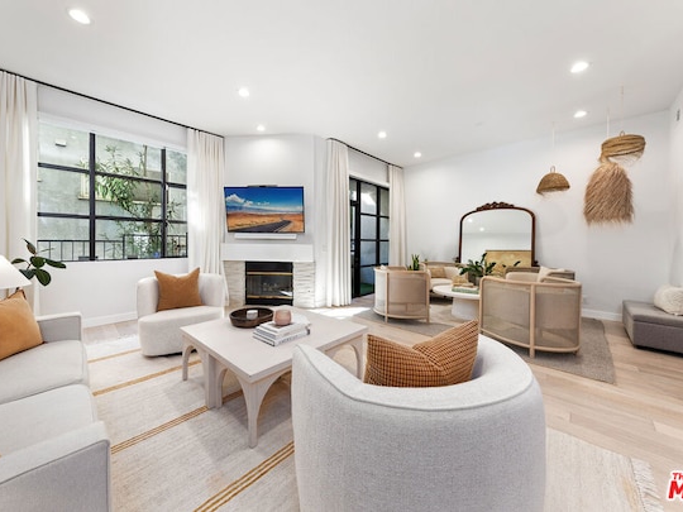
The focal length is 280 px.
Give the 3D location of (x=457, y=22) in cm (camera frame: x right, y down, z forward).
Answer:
(90, -186, 232)

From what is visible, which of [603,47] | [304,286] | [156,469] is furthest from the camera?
[304,286]

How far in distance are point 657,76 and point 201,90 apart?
4908 millimetres

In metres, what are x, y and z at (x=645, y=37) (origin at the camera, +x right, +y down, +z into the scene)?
(2.55, -1.85, 2.61)

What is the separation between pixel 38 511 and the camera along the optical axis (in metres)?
0.66

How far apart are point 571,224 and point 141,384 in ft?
19.7

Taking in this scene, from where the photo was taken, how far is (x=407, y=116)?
403 cm

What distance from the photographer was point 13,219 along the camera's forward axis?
2.73 meters

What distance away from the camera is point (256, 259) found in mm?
4551

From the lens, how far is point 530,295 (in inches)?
111

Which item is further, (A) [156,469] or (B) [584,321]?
(B) [584,321]

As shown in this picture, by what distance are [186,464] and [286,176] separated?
4.03 m

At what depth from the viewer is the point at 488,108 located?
151 inches

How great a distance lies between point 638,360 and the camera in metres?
2.90

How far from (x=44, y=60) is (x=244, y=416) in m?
3.83

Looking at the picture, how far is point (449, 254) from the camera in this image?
19.9 feet

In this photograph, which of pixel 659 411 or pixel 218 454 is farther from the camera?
pixel 659 411

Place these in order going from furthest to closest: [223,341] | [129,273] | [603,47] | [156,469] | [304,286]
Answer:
[304,286], [129,273], [603,47], [223,341], [156,469]

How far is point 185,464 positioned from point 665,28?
4624mm

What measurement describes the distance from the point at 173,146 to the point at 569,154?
6.11 meters

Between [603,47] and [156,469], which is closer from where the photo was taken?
[156,469]

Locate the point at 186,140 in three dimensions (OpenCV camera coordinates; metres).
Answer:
(-2.42, -1.78, 4.16)

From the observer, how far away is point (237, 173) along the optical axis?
4.58 m
